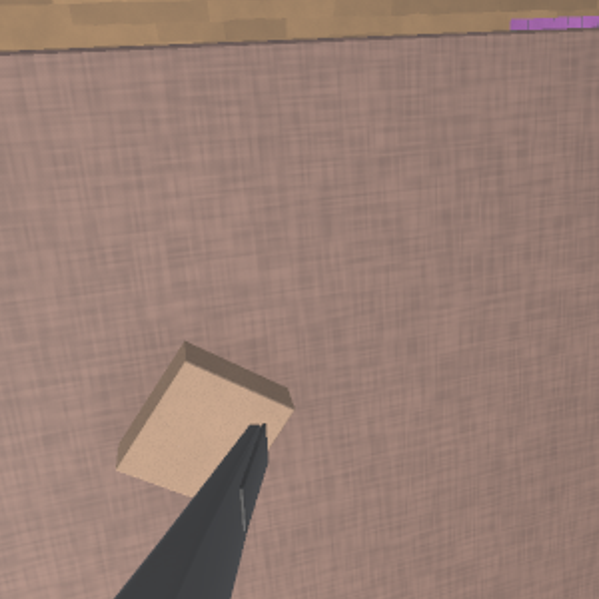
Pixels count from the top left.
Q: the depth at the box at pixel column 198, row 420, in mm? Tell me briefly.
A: 438 millimeters from the camera.
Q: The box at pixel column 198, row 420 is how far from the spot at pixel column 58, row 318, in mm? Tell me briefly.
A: Roughly 103 millimeters.
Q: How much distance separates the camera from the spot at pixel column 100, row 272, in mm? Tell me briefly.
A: Roughly 424 millimeters.
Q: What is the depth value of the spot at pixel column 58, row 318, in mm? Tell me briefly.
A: I'd estimate 430 millimeters.
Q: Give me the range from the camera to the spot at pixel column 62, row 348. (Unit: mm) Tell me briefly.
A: Estimated at 437 millimeters.
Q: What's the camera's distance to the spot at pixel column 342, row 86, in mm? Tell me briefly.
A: Maybe 408 millimeters.
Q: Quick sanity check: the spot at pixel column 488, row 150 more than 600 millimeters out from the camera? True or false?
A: false
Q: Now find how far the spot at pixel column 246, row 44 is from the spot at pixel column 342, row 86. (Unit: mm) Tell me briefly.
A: It comes to 62 millimeters.
